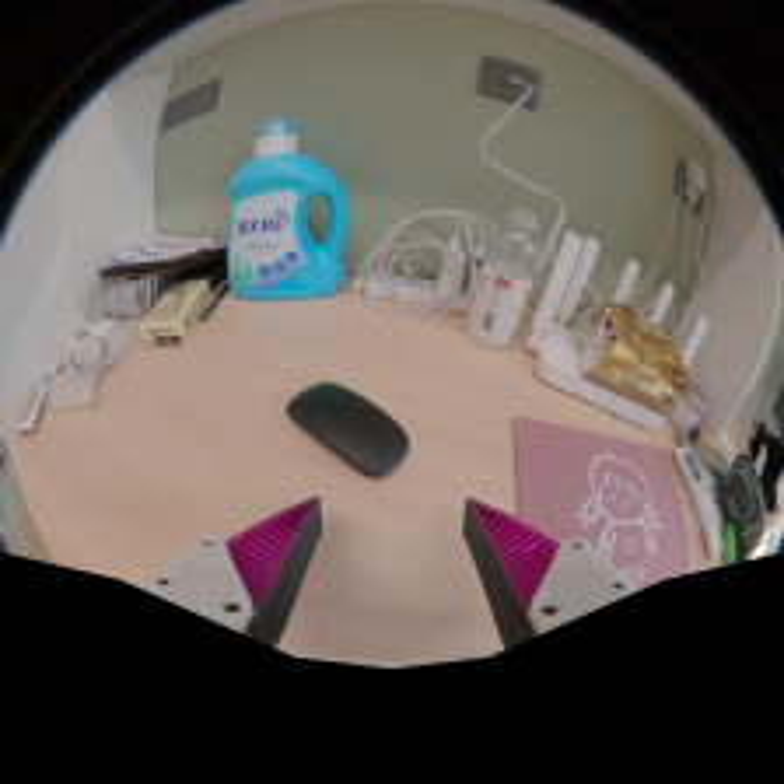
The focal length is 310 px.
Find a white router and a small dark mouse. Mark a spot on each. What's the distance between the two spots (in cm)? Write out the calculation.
White router: pixel (551, 337), depth ≈ 37.4 cm
Small dark mouse: pixel (337, 418), depth ≈ 25.4 cm
Difference in the image plane ≈ 27.9 cm
Depth difference = 37.4 - 25.4 = 12.0 cm
Total distance = sqrt(difference in the image plane^2 + depth difference^2) = sqrt(27.9^2 + 12.0^2) = 30.4 cm
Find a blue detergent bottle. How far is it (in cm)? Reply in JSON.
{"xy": [274, 250], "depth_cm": 36.5}
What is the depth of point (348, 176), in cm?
38.6
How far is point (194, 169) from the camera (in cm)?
38.3
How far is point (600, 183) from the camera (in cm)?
30.0
